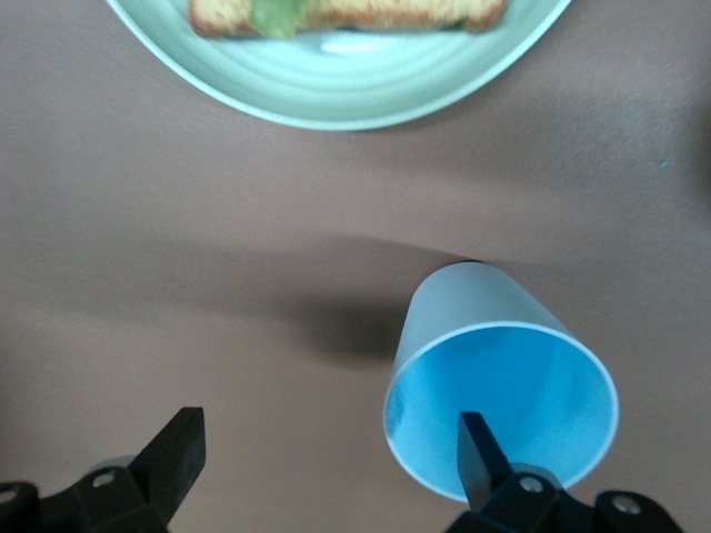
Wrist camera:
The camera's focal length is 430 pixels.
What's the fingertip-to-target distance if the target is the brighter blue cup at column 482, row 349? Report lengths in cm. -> 9.7 cm.
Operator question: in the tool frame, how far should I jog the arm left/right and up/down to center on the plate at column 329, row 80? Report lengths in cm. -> Left: 0.2 cm, up: 13.9 cm.
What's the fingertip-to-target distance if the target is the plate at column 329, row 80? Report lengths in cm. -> 14.2 cm.
